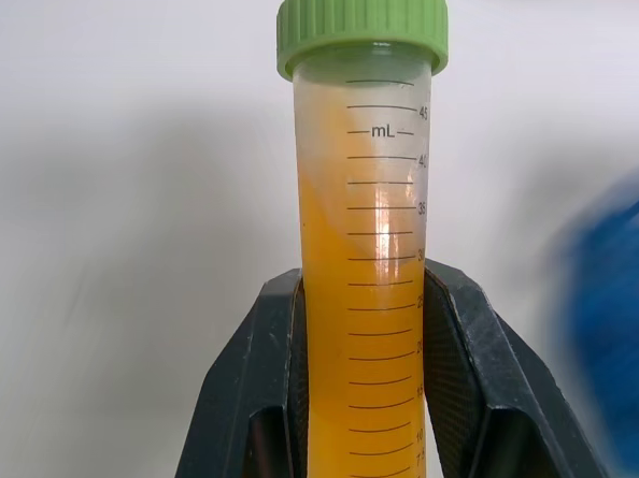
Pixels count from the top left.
> Does the green-capped tube located at (365,250) fall at a range of less than 0.047 m from the camera? Return a boolean.
False
> I'd like the distance from the camera to the spot at pixel (459,360). Roughly is fine.
0.07 m.
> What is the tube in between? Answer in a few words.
Two dark gripper jaws
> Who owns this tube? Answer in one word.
Unknown
> What depth does the camera see the spot at pixel (500,375) at? Roughly is fine.
0.06 m.
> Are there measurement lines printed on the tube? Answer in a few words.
Yes, there are.
> What's the distance between the green-capped tube located at (365,250) and the spot at pixel (524,352)? Roughly is fine.
0.03 m.
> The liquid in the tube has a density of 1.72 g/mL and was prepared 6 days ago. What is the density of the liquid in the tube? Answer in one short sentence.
The liquid's density is 1.72 g/mL.
